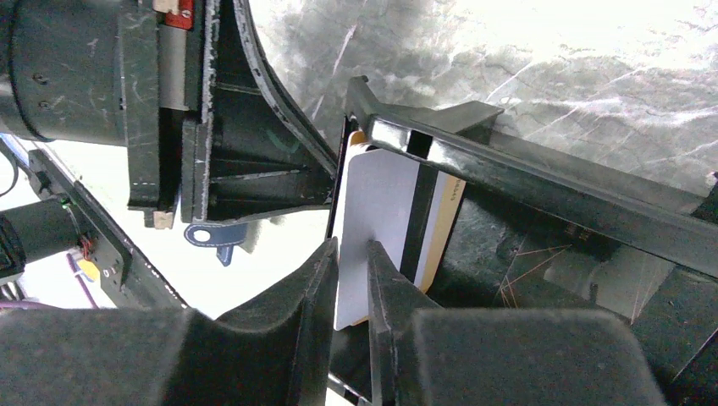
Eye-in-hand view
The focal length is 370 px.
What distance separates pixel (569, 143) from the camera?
approximately 0.152 m

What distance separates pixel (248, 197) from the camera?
approximately 0.177 m

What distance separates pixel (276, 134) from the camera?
approximately 0.163 m

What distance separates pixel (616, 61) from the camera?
approximately 0.136 m

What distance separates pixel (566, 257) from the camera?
approximately 0.163 m

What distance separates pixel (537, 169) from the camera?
approximately 0.089 m

